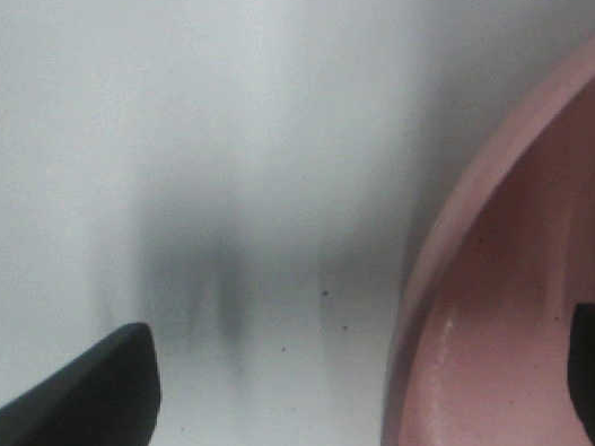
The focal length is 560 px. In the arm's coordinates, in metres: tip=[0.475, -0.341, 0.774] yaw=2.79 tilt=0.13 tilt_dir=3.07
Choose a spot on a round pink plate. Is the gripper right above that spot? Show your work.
Round pink plate: at (523, 296)
Spot straight below the gripper: (345, 312)
Error right in the image ≈ 0.040 m
Error up in the image ≈ 0.007 m
Image right, in the arm's axes = (cos(yaw), sin(yaw)) = (cos(2.79), sin(2.79)) = (-0.939, 0.344)
Image up, in the arm's axes = (-sin(yaw), cos(yaw)) = (-0.344, -0.939)
Move = error right × image right + error up × image up = 0.040 × (-0.939, 0.344) + 0.007 × (-0.344, -0.939) = (-0.040, 0.007) m
Goal = tip + move = (0.475, -0.341) + (-0.040, 0.007) = (0.435, -0.334) m
Length of the move = √((-0.040)² + 0.007²) = 0.041 m
Lined up (within 0.02 m)? 0.041 ≥ 0.02, so no
